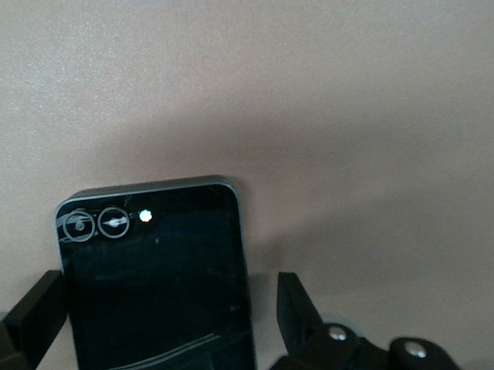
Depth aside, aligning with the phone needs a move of 6 millimetres left and 14 millimetres up.
